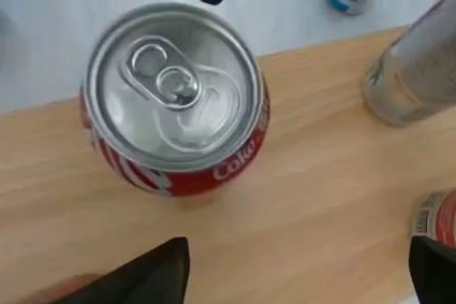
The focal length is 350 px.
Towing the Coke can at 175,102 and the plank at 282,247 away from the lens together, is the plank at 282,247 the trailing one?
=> no
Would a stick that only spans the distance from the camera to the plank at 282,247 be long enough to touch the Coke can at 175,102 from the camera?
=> yes
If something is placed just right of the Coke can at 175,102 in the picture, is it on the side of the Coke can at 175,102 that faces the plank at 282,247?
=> yes
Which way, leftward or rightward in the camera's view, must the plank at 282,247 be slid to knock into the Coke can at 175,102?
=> leftward
